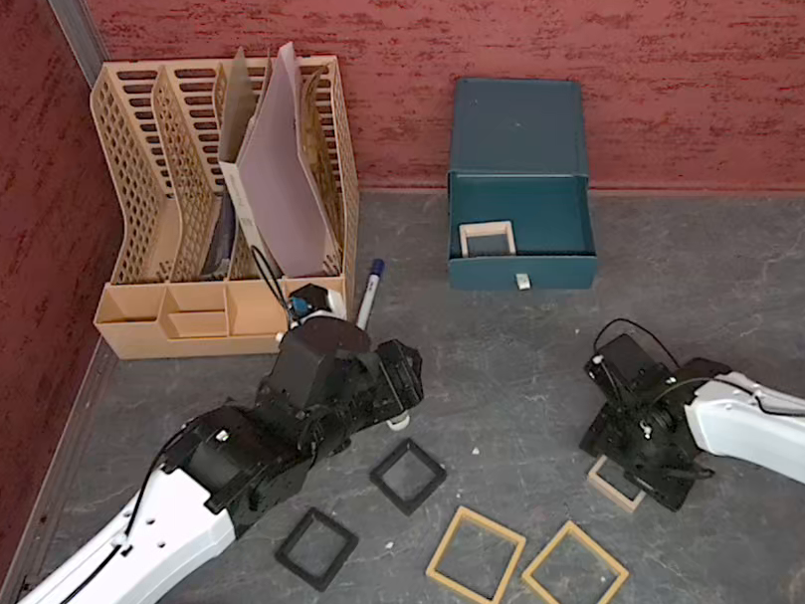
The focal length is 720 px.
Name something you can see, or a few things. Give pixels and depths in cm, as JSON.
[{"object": "pink paper folder", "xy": [281, 164], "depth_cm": 85.4}]
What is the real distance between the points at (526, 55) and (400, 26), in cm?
18.9
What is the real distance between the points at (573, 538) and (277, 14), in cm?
79.8
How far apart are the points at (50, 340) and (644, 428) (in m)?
0.796
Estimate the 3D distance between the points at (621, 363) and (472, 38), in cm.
53.7
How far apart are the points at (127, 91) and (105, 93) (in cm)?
4.4
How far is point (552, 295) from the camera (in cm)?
110.6
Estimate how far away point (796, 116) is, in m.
1.152
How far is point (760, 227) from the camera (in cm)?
119.9
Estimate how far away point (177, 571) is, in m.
0.486
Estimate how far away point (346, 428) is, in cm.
68.0
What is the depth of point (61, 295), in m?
0.998
